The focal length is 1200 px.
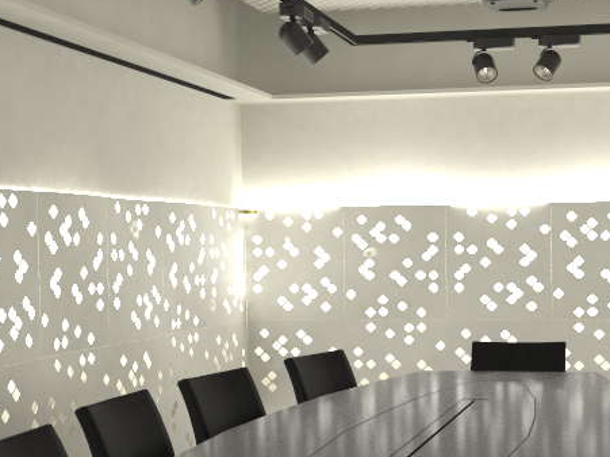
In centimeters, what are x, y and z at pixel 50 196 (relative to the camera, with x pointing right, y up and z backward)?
(-100, 12, -489)

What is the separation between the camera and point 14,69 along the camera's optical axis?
4806mm

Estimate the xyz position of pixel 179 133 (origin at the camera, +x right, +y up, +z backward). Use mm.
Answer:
(-642, 487, -6351)

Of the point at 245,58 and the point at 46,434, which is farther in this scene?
the point at 245,58

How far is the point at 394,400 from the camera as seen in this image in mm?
4017

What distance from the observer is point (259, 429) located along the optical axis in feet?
11.3

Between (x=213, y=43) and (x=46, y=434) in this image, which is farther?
(x=213, y=43)

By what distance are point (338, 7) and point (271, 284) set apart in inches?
63.6

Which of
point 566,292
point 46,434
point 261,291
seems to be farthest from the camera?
point 261,291

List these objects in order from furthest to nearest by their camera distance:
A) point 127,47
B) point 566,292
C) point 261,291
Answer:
point 261,291
point 566,292
point 127,47

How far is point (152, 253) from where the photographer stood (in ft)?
19.2

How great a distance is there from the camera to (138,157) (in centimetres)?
586

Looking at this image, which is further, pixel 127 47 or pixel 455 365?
pixel 455 365

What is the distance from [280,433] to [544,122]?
3833 millimetres

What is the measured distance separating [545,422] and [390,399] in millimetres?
743

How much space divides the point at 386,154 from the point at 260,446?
4.02m

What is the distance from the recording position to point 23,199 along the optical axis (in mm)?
4732

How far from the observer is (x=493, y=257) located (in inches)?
262

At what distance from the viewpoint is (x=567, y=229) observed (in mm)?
6541

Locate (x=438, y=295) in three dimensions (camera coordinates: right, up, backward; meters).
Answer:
(0.76, -0.38, -6.76)

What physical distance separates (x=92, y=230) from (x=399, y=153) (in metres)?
2.31

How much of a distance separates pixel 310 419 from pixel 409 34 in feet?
7.30

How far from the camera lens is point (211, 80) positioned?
6.18 metres
